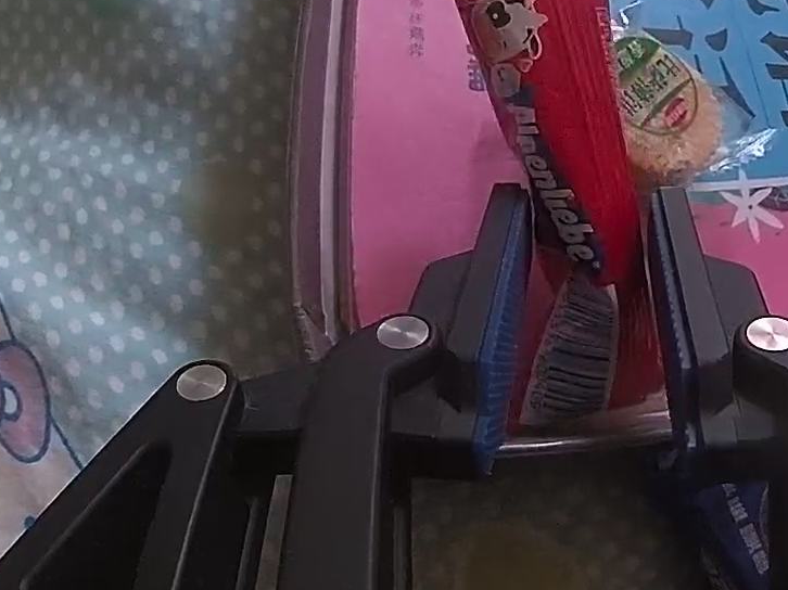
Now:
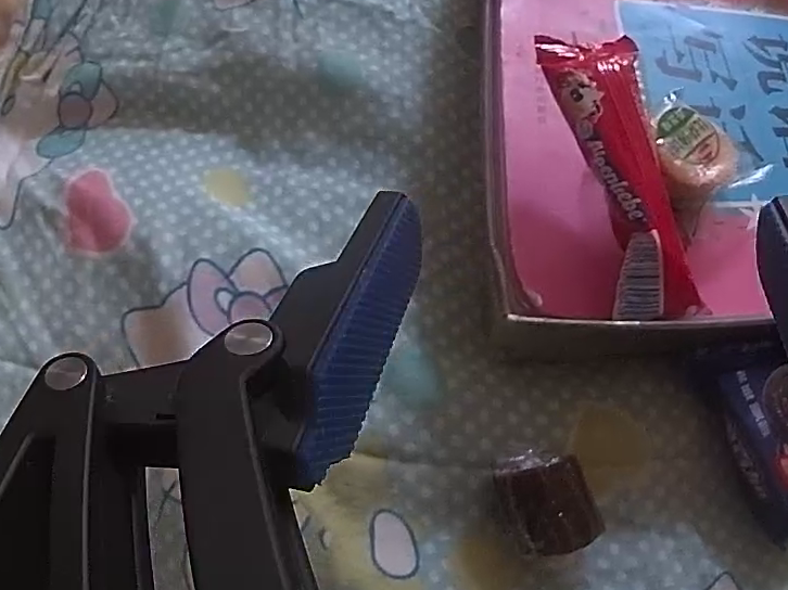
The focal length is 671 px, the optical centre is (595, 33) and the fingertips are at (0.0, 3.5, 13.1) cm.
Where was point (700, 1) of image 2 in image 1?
out of view
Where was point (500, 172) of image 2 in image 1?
[343, 141]
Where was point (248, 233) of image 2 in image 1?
out of view
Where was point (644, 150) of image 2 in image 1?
[604, 113]
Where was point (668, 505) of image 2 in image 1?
out of view
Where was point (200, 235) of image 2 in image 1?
out of view
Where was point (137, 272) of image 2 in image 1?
out of view
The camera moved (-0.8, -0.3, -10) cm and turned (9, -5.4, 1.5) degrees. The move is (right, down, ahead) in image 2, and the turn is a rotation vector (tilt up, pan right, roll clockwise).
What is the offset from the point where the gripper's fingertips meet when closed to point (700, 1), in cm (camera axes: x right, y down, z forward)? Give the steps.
In image 1: out of view, so can't triangulate
Depth by eye ≈ 34.3 cm
Right of the camera = (x − centre x) × depth ÷ focal length = (700 − 595) × 34.3 ÷ 671 = 5.4 cm
Down from the camera = (y − centre y) × depth ÷ focal length = (1 − 33) × 34.3 ÷ 671 = -1.6 cm
Offset = (right, down, depth) − fingertips = (5.4, -1.6, 34.3) − (0.0, 3.5, 13.1) = (5.4, -5.1, 21.2) cm
Between the fingers? no
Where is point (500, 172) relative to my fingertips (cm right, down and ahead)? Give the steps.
In image 1: (343, 141)
Lens distortion: too large to triangulate
Depth by eye ≈ 23.0 cm
Right of the camera = (x − centre x) × depth ÷ focal length = (500 − 595) × 23.0 ÷ 671 = -3.3 cm
Down from the camera = (y − centre y) × depth ÷ focal length = (172 − 33) × 23.0 ÷ 671 = 4.8 cm
Offset = (right, down, depth) − fingertips = (-3.3, 4.8, 23.0) − (0.0, 3.5, 13.1) = (-3.3, 1.3, 9.9) cm
Between the fingers? no
